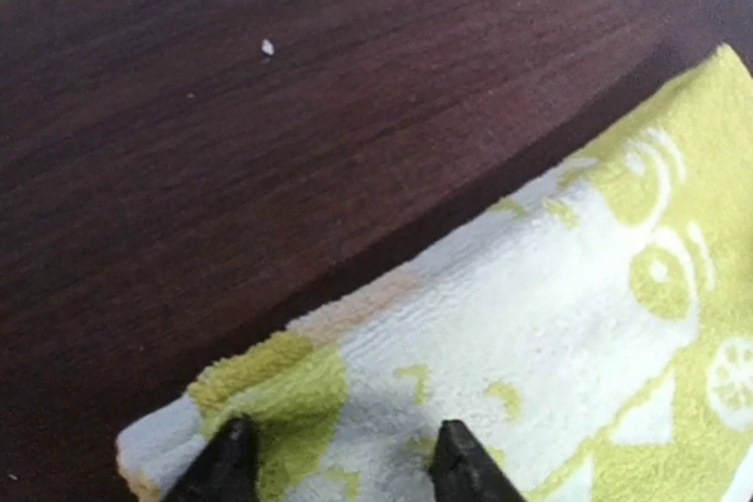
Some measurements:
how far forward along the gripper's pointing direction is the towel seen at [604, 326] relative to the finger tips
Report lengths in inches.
0.9 in
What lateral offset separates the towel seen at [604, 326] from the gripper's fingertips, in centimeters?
6.5 cm right
